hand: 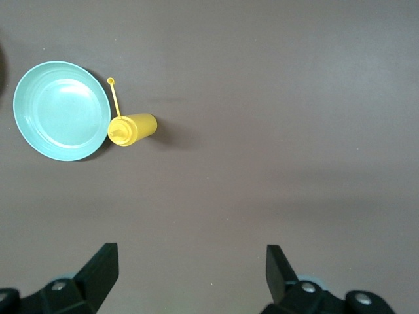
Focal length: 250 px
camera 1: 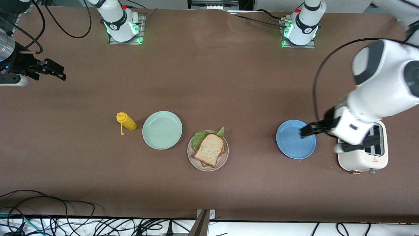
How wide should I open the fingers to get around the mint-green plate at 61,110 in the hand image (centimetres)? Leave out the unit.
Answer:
19.9
